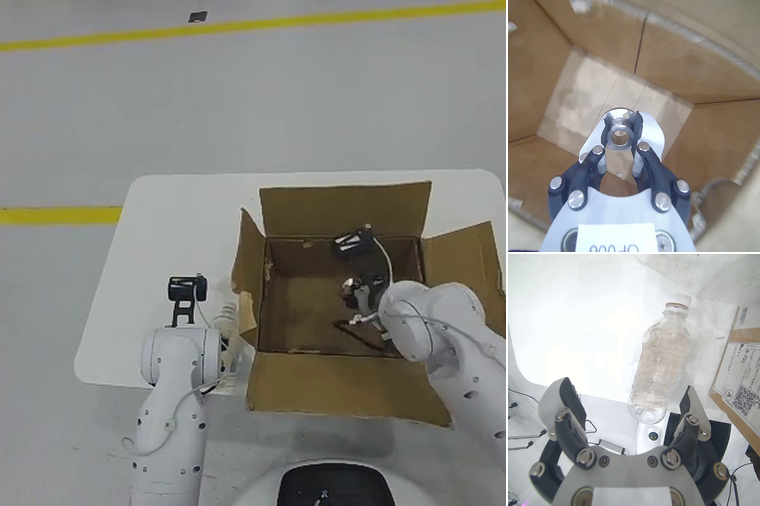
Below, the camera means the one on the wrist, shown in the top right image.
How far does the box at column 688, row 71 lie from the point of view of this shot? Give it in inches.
5.5 inches.
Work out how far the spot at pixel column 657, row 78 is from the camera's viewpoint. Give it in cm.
20.4 centimeters.
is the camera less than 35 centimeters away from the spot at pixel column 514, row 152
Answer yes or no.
Yes.
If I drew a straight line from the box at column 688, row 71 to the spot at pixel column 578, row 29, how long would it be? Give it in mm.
165 millimeters.
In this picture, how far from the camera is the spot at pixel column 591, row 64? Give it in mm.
227 millimeters.
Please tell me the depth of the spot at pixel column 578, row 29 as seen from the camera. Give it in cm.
14.8 centimeters.
